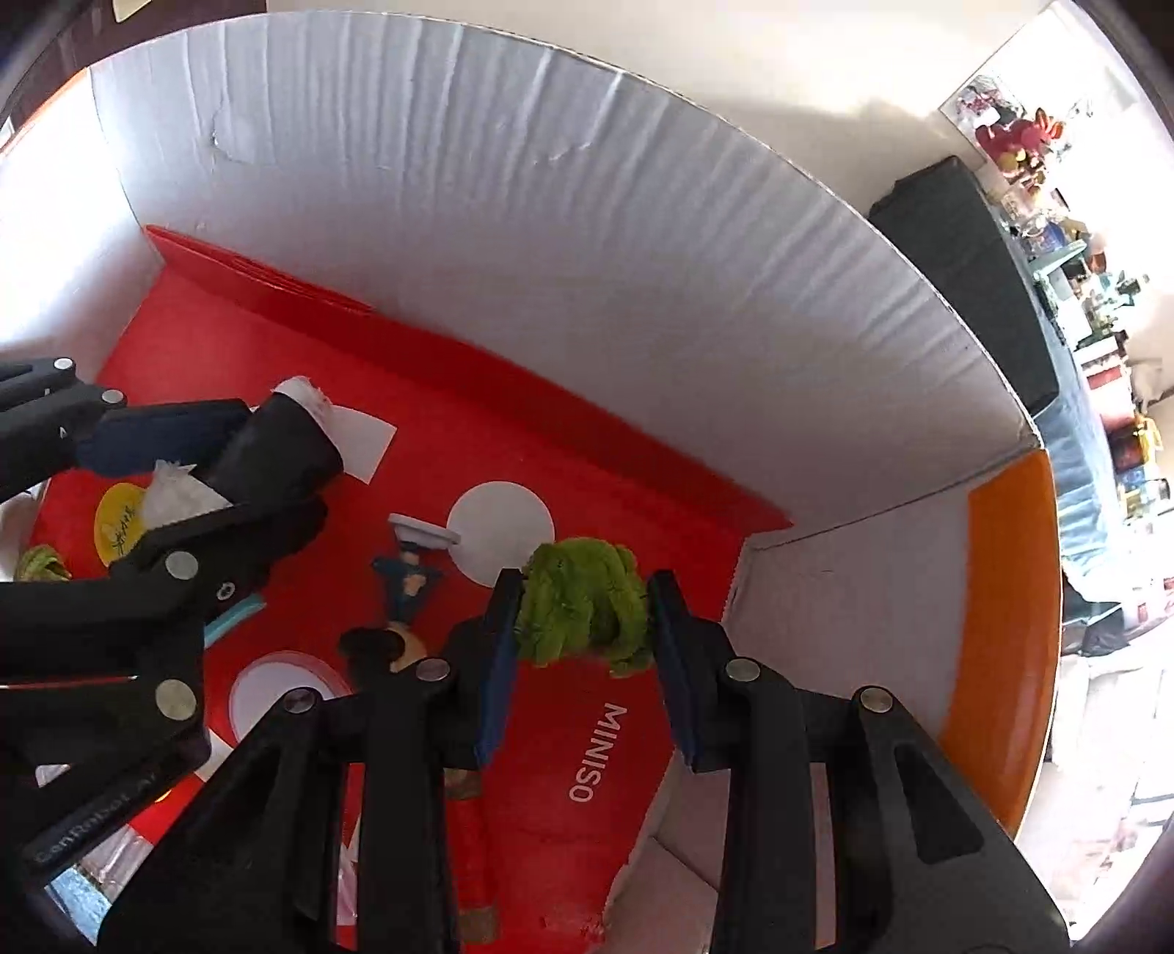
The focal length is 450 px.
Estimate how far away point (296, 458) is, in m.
0.101
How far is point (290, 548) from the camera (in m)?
0.096
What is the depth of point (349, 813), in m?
0.092
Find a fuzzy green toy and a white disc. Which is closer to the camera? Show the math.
Fuzzy green toy: at (585, 601), depth ~ 9.8 cm
White disc: at (503, 521), depth ~ 13.1 cm
Depths: 9.8 < 13.1
Answer: fuzzy green toy
